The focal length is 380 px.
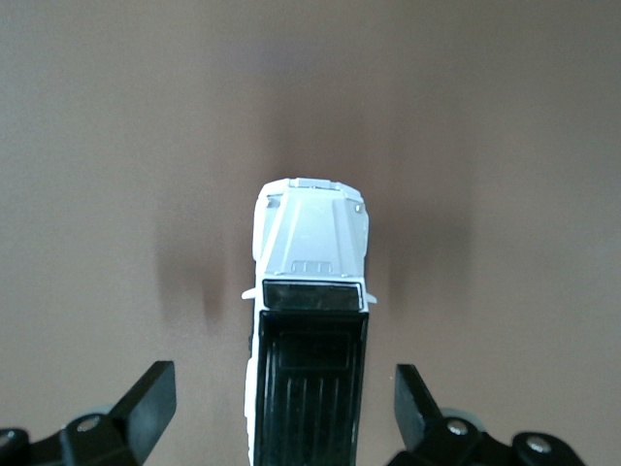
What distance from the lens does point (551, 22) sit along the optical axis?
0.189 metres

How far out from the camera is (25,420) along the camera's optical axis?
19.2 centimetres

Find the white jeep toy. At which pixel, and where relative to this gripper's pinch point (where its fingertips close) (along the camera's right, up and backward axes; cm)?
[309, 340], offset (0.9, 1.9, 2.1)

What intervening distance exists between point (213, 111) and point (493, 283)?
0.565 feet

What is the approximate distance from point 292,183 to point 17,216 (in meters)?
0.134

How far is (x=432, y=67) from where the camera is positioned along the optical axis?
187mm

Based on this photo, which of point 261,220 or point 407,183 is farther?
point 407,183

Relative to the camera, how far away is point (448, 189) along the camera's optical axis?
0.196 metres

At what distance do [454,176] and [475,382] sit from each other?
0.118 metres

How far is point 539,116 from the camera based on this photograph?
0.640ft

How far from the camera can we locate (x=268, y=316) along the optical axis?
5.58 inches

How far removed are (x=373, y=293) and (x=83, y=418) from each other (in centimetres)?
13.6

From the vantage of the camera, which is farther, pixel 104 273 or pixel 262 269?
pixel 104 273

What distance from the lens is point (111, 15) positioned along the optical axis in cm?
17.1

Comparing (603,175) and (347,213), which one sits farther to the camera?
(603,175)

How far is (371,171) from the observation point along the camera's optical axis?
19.1cm

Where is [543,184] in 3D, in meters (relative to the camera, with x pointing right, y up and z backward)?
(0.124, 0.027, -0.200)

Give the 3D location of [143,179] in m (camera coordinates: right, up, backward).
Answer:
(-0.082, 0.027, -0.182)
